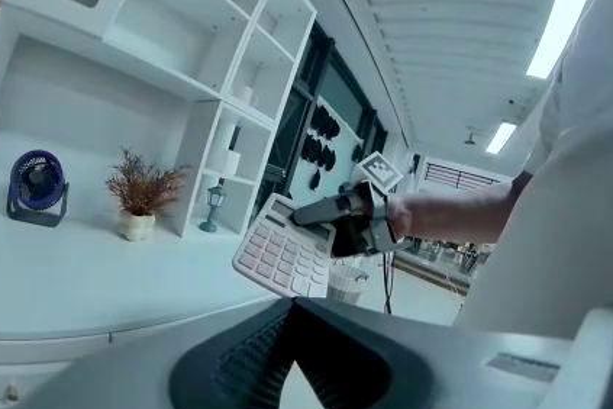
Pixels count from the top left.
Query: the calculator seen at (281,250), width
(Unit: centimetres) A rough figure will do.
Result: 12 centimetres
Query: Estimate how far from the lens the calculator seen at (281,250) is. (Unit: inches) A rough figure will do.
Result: 11 inches
